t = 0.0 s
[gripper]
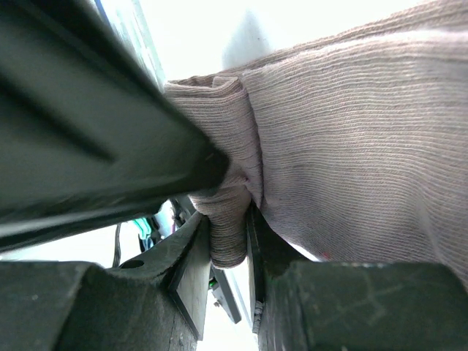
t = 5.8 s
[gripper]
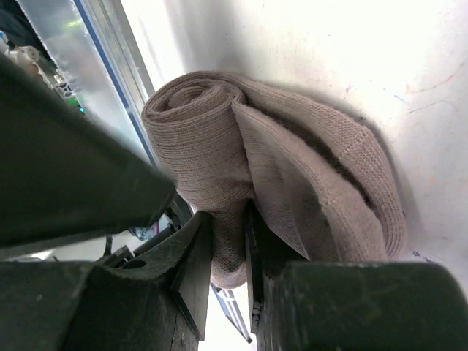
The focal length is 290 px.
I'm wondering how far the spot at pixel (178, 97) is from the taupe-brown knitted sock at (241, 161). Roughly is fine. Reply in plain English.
The real-world distance between the taupe-brown knitted sock at (241, 161) and the spot at pixel (178, 97) is approximately 4 cm.
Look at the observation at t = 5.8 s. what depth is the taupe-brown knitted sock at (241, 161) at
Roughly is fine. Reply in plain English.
The camera is separated from the taupe-brown knitted sock at (241, 161) by 12 cm.
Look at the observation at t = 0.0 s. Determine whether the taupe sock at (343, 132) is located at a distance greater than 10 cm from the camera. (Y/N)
N.
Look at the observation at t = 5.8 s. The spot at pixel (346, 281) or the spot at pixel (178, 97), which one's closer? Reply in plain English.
Looking at the spot at pixel (178, 97) and the spot at pixel (346, 281), what sits nearer the lens is the spot at pixel (346, 281).
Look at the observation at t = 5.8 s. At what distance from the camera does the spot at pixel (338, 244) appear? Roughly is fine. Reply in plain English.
The distance between the lens and the spot at pixel (338, 244) is 8 cm.
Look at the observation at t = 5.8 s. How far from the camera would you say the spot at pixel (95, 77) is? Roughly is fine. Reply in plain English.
In camera coordinates, the spot at pixel (95, 77) has a depth of 32 cm.
